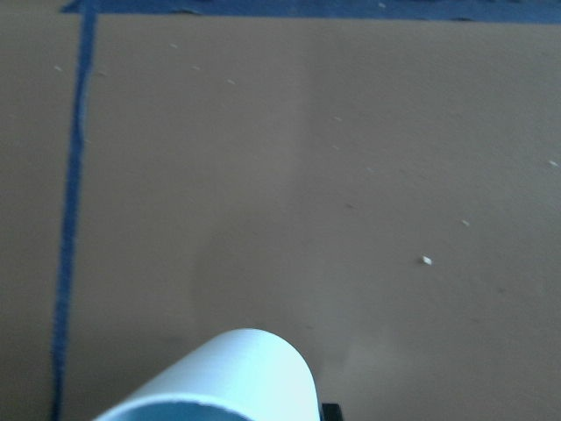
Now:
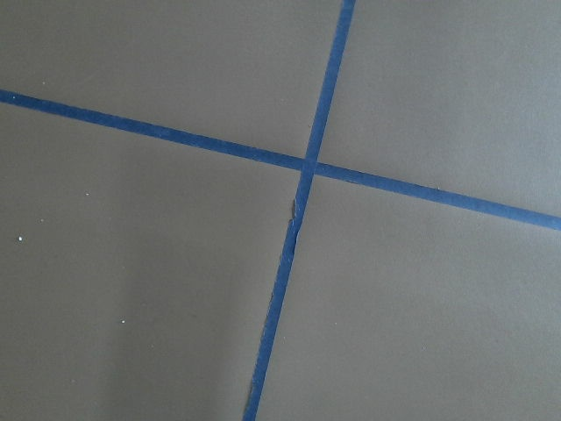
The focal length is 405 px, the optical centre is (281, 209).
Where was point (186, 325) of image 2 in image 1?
out of view
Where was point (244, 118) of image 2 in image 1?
out of view
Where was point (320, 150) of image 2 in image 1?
out of view
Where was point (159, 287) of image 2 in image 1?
out of view
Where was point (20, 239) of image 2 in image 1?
[427, 259]
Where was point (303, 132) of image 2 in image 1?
out of view
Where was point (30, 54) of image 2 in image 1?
out of view
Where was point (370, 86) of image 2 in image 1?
out of view
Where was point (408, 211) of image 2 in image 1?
out of view
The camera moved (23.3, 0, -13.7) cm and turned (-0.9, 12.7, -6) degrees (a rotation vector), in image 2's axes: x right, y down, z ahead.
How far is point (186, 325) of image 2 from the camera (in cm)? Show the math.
Same point in image 1: out of view, so can't triangulate
Depth ≈ 32.9 cm
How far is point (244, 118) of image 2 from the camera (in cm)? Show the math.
Same point in image 1: out of view, so can't triangulate
Depth ≈ 32.6 cm
